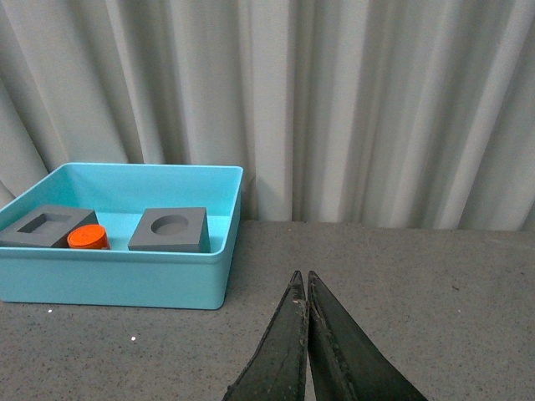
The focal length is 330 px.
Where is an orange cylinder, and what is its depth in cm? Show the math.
Pixel: (88, 237)
Opposite edges: (68, 236), (106, 236)
Size in pixels = 106 - 68 = 38 px
Real size ≈ 4.8 cm
Depth = focal length · real size / size in pixels = 330 · 4.8 / 38 = 41.7 cm
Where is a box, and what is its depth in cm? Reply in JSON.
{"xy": [119, 276], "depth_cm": 39.9}
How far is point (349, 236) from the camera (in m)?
0.575
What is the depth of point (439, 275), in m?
0.492
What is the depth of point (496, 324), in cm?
41.5
